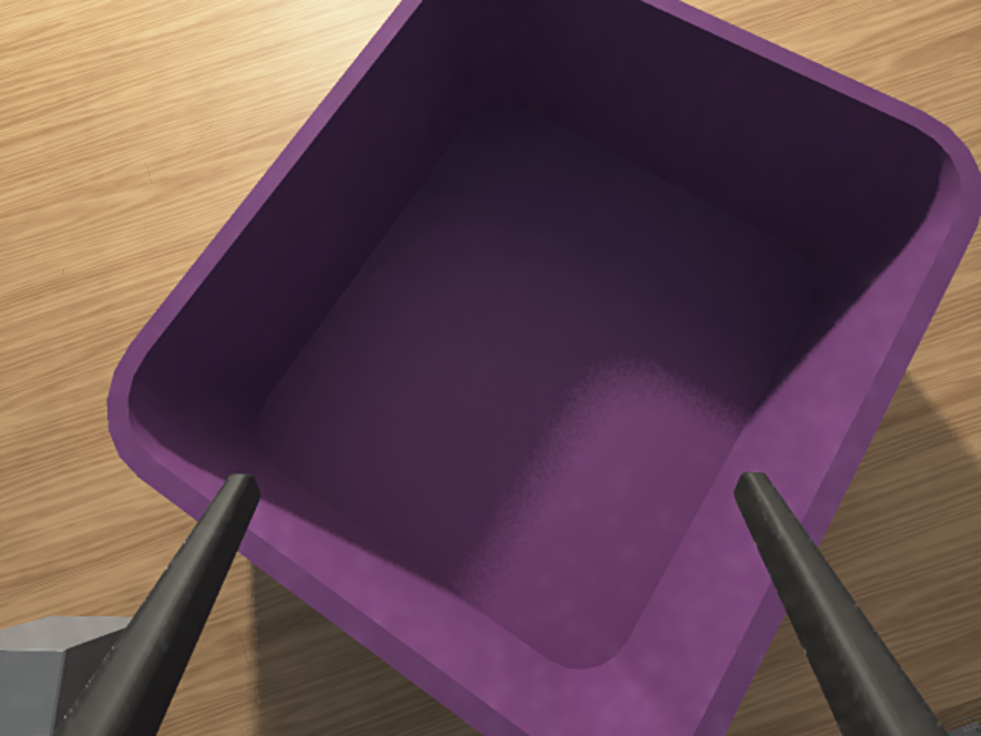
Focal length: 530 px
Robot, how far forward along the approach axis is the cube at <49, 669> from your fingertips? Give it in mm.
18mm

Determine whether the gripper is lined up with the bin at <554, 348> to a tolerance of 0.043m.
no

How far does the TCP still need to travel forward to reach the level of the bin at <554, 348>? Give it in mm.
141mm

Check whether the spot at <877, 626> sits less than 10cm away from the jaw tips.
no

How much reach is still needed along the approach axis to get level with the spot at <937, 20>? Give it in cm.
27.8cm

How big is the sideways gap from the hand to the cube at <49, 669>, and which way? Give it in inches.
6.3in to the left

